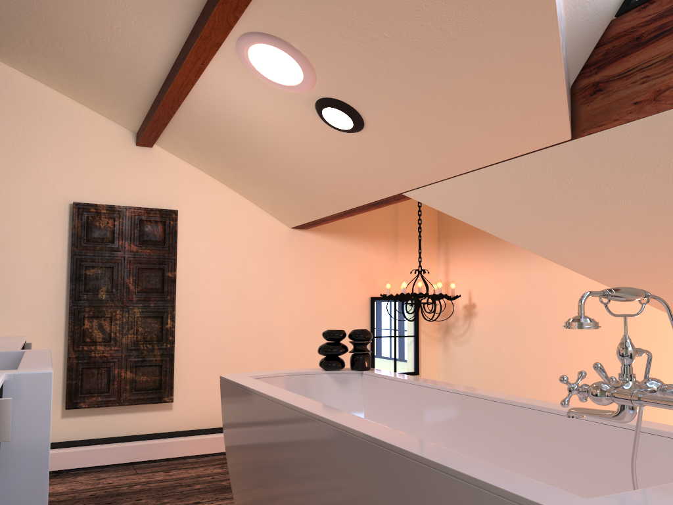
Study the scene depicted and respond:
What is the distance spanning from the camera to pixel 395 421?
2.61 meters

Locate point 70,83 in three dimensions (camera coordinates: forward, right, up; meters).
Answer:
(3.51, -1.60, 1.16)

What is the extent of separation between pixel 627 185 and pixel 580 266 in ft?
1.58

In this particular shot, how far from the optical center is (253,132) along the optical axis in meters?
3.14

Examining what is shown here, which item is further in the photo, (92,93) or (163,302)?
(163,302)

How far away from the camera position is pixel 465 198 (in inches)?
104

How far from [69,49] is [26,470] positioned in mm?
2685

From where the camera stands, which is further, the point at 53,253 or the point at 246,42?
the point at 53,253

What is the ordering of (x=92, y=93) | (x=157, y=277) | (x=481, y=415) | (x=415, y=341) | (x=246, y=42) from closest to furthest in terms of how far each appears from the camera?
1. (x=481, y=415)
2. (x=246, y=42)
3. (x=92, y=93)
4. (x=157, y=277)
5. (x=415, y=341)

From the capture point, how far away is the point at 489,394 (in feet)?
6.98

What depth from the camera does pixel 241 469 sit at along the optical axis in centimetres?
239

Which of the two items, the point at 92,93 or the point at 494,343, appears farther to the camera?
the point at 494,343

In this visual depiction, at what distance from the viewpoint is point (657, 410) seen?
3.14 m

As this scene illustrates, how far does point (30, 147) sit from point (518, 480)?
11.7 feet

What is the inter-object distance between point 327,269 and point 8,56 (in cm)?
247

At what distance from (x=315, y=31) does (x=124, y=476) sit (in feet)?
8.64

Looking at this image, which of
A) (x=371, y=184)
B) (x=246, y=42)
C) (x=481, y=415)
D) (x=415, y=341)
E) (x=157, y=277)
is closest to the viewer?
(x=481, y=415)

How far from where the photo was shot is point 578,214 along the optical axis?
221 cm

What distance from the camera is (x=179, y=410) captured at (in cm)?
392

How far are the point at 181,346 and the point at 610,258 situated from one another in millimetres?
2762

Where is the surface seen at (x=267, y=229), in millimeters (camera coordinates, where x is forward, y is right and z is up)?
(4257, -507, 341)

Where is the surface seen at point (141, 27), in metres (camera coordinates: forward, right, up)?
(2.59, -0.87, 1.10)

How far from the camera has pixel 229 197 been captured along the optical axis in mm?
4148
